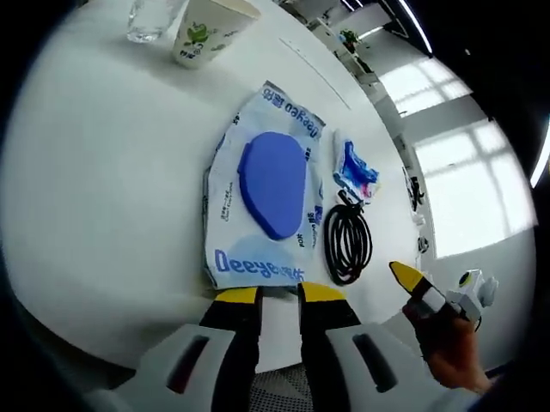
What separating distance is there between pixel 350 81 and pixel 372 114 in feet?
0.72

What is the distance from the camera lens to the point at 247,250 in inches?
5.09

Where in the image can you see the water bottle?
(154, 17)

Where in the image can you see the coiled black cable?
(348, 243)

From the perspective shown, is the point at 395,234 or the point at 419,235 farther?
the point at 419,235

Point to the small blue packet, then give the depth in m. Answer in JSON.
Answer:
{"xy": [354, 166], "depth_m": 0.299}

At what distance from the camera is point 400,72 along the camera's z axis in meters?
2.71

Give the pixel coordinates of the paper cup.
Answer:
(210, 27)

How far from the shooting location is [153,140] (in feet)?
0.34

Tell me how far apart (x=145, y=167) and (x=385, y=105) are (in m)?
1.94

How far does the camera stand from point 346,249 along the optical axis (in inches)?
9.16

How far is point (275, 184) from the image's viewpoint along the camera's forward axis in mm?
162

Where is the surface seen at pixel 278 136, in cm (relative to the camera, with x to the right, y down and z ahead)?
(-0.2, -7.1, 18.0)

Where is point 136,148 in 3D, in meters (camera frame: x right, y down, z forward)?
(-0.102, -0.040, 0.093)

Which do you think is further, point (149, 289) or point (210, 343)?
point (149, 289)

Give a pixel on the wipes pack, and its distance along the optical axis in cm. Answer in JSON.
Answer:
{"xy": [265, 204], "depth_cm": 14.8}

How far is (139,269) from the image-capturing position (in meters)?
0.08

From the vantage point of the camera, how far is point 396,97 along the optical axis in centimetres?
275.8

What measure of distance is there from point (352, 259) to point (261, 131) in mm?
199

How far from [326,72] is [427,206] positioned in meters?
2.32

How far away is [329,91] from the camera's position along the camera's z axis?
1.249ft

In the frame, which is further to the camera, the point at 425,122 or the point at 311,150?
the point at 425,122
